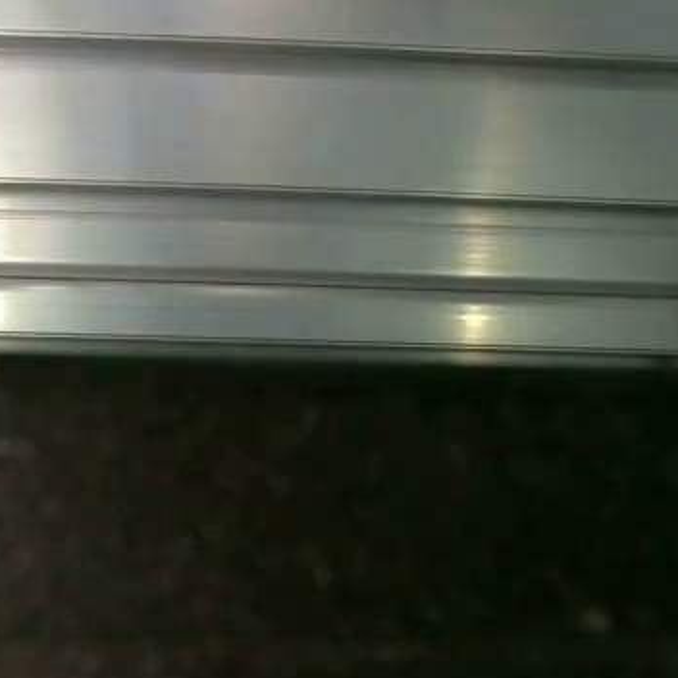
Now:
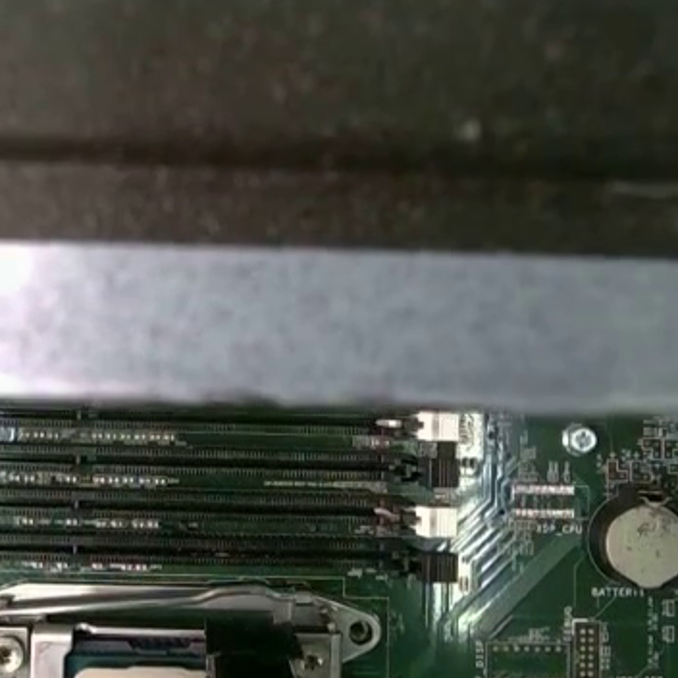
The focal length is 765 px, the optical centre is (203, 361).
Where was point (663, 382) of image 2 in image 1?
out of view
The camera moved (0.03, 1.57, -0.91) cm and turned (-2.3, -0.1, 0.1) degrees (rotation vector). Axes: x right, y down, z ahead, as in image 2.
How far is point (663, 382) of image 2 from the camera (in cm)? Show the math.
In image 1: out of view, so can't triangulate
Depth ≈ 3.3 cm
